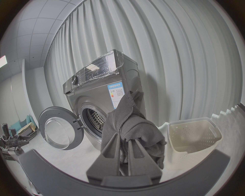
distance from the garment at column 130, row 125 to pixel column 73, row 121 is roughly 0.608 metres
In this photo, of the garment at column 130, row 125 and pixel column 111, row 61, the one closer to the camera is the garment at column 130, row 125.
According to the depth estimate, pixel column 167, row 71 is 0.624 metres from the camera.
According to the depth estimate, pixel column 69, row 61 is 1.020 metres from the camera.
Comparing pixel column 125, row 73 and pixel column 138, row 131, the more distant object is pixel column 125, row 73.
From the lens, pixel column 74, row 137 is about 0.476 metres away.
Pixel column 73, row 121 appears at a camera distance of 0.468 metres.
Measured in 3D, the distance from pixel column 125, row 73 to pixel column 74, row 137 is 0.694 metres.
